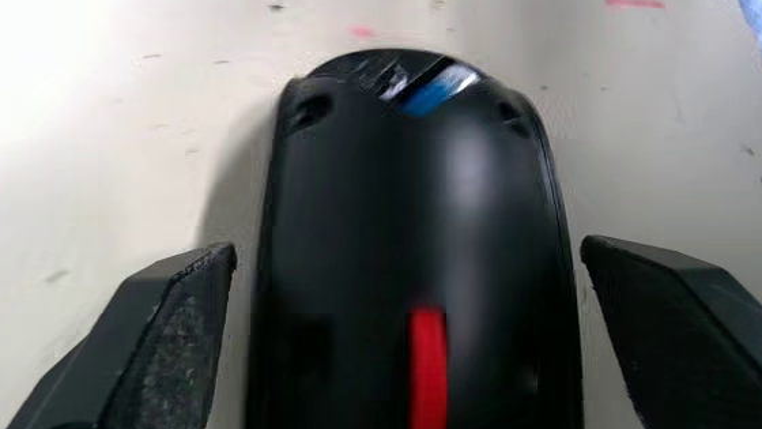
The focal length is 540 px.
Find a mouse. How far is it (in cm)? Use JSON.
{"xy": [415, 353], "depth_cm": 8.2}
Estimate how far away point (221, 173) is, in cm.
13.0
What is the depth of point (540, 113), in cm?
14.6
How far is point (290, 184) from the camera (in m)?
0.11
